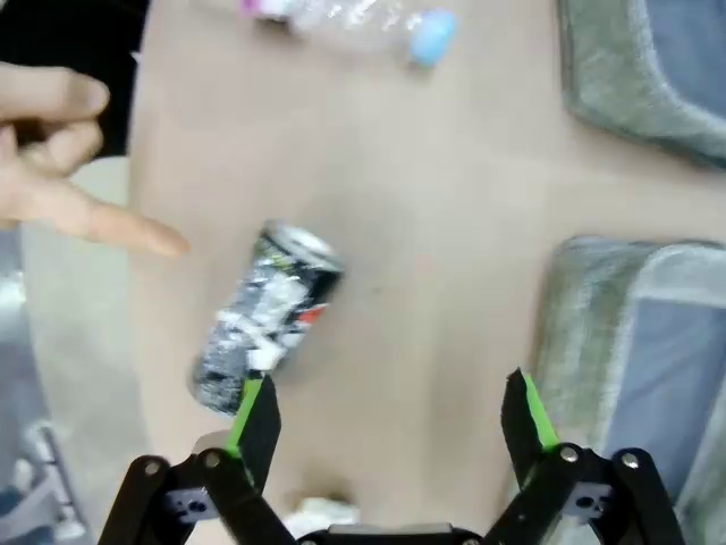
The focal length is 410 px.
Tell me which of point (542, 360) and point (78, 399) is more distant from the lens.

Point (78, 399).

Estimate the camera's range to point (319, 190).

0.239 m.

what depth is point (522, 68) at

0.223 m.

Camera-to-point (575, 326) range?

0.207 m.

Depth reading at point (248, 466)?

0.102 m.

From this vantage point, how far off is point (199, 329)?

0.256 m.

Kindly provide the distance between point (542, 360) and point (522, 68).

0.186 m.

